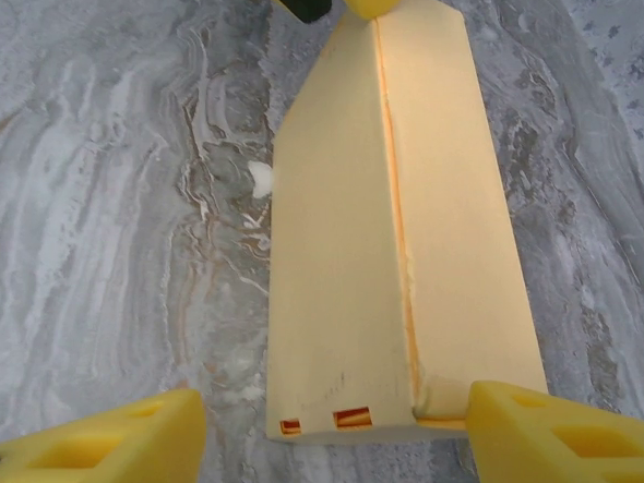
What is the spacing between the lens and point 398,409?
3.71 inches

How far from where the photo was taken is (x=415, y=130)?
0.405 ft

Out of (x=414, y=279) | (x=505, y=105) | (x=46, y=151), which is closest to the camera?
(x=414, y=279)

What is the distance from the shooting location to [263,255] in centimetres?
20.2

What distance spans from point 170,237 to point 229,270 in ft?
0.10

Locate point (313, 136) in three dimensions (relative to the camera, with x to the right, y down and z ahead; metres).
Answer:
(-0.003, -0.042, 0.173)

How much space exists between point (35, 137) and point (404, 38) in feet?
0.51

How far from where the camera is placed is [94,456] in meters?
0.07

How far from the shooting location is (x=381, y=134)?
122mm

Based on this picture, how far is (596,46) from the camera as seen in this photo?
0.49m

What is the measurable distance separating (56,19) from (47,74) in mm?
35

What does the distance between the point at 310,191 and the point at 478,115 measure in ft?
0.22

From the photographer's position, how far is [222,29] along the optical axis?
0.25m

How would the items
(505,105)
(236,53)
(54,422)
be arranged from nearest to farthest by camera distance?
(54,422) < (236,53) < (505,105)

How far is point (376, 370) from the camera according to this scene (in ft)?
0.34

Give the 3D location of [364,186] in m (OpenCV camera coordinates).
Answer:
(0.013, -0.016, 0.127)

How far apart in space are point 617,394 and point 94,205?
314 millimetres

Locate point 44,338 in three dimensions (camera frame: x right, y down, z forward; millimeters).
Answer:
(-100, 35, 154)

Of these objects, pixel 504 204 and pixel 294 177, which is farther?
pixel 294 177

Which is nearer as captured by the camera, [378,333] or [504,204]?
[378,333]

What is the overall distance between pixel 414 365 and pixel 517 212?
9.37 inches

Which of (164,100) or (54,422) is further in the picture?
(164,100)

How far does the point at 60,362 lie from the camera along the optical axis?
0.15 meters
